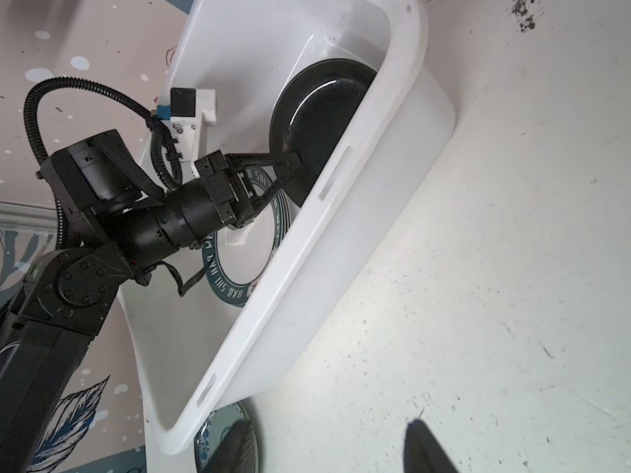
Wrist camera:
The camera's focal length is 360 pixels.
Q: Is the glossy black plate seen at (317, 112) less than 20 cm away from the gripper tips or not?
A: No
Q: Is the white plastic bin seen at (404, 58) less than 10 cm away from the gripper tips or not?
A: No
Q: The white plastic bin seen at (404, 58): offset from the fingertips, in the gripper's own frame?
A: Right by 4.7 cm, up by 7.8 cm, forward by 16.7 cm
